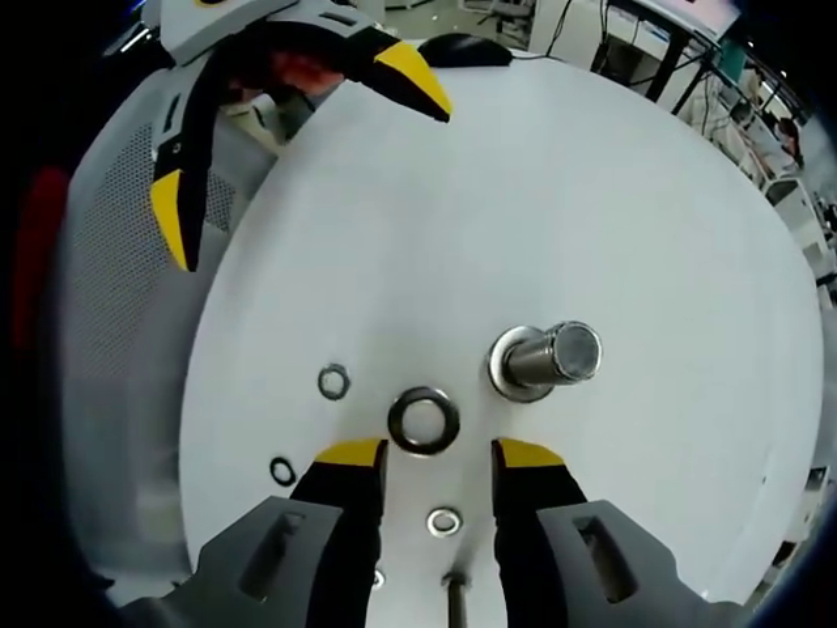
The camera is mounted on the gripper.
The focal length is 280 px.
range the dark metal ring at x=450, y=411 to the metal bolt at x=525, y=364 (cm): 4.9
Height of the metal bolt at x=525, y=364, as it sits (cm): 6.6
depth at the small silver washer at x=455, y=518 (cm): 11.6
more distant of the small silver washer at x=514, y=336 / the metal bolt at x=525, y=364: small silver washer
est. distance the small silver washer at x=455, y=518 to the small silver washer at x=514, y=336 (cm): 9.8
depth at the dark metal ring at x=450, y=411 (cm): 13.0
